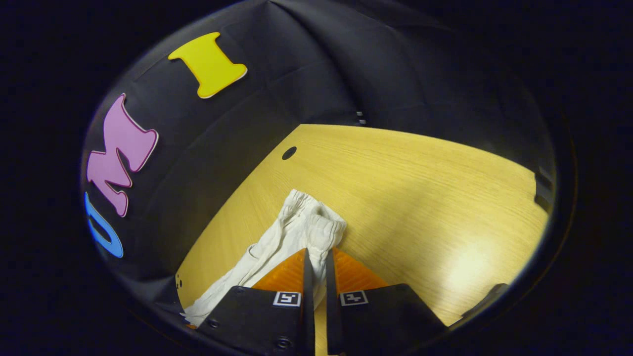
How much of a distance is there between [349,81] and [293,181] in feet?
1.54

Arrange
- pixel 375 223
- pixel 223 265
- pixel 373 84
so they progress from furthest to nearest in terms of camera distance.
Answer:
pixel 373 84, pixel 223 265, pixel 375 223

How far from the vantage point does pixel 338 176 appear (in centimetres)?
26.3

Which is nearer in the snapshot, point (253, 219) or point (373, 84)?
point (253, 219)

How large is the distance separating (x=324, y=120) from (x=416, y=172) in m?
0.47

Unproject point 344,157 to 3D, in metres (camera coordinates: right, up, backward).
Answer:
(0.050, 0.052, -0.286)

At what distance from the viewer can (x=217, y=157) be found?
0.42 m

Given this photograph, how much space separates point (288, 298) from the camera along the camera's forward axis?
0.06m

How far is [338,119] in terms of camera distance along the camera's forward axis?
566mm

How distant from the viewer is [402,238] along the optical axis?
140 millimetres

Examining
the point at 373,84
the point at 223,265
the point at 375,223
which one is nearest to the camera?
the point at 375,223

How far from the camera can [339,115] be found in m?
0.56

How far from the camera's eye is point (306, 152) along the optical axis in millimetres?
382

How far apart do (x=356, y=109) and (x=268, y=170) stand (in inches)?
16.63

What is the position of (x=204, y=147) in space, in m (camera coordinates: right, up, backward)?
(-0.333, 0.117, -0.373)

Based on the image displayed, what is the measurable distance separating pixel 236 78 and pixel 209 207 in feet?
1.63

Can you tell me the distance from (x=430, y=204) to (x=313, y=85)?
1.826 ft

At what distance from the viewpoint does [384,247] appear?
0.474ft

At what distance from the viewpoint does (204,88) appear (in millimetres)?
277

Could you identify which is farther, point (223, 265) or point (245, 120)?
point (245, 120)

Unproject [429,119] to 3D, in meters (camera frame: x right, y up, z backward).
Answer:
(0.360, 0.229, -0.379)

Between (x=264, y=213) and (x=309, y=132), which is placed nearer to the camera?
(x=264, y=213)

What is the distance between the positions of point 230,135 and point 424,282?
0.56 m
